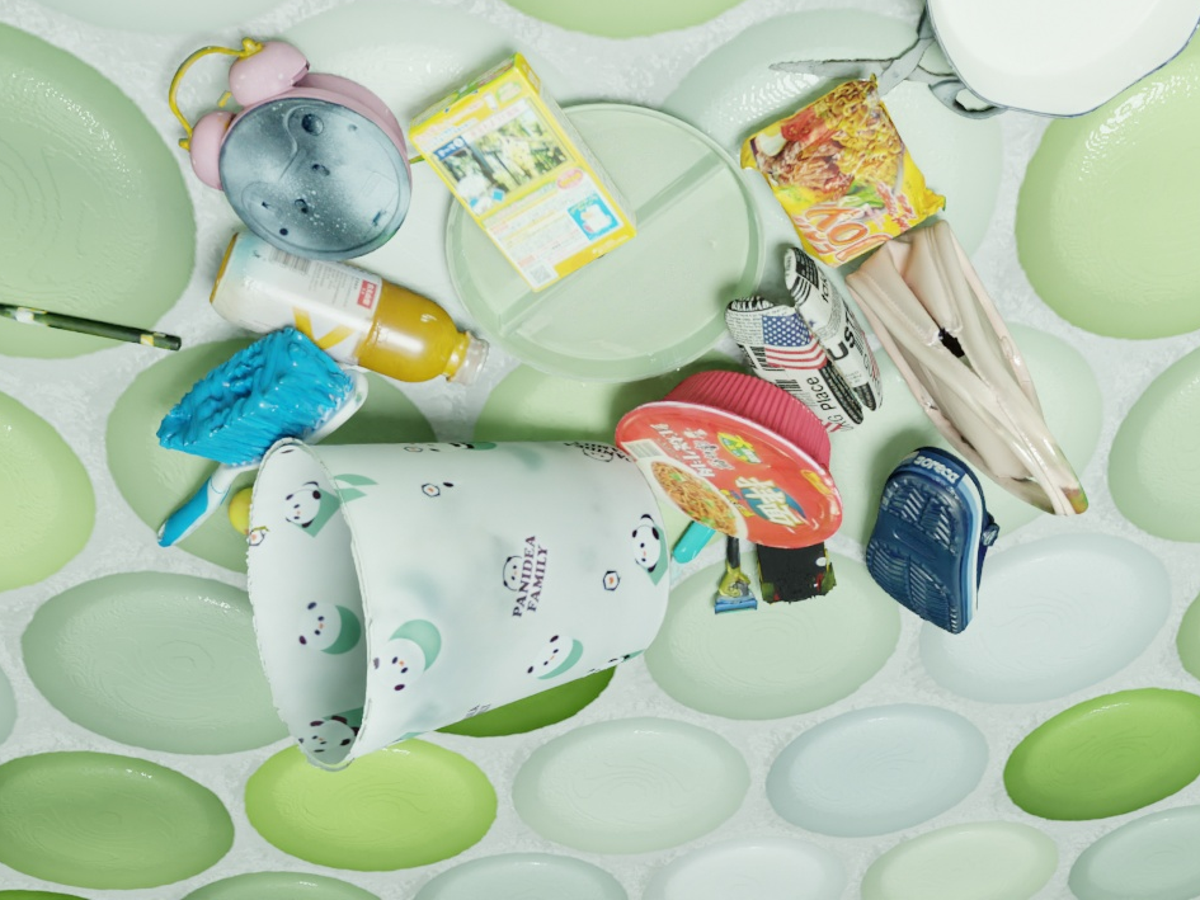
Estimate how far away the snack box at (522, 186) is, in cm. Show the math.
Edges: (461, 88), (587, 264)
True size ≈ 14.4 cm
Size in the image = √((587 − 461)² + (264 − 88)²) = 216 px
Focal length ≈ 1170 px
Distance from the camera = focal length × true size ÷ size in the image = 1170 × 14.4 ÷ 216 = 78.0 cm
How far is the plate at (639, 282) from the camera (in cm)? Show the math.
Edges: (446, 241), (759, 241)
True size ≈ 22.8 cm
Size in the image = 759 − 446 = 313 px
Distance from the camera = focal length × true size ÷ size in the image = 1170 × 22.8 ÷ 313 = 85.2 cm
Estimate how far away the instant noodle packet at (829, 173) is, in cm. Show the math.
Edges: (800, 109), (879, 246)
True size ≈ 11.1 cm
Size in the image = √((879 − 800)² + (246 − 109)²) = 158 px
Distance from the camera = focal length × true size ÷ size in the image = 1170 × 11.1 ÷ 158 = 82.2 cm
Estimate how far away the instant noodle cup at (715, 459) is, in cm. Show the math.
Edges: (614, 441), (829, 441)
True size ≈ 17.2 cm
Size in the image = 829 − 614 = 215 px
Distance from the camera = focal length × true size ÷ size in the image = 1170 × 17.2 ÷ 215 = 93.6 cm
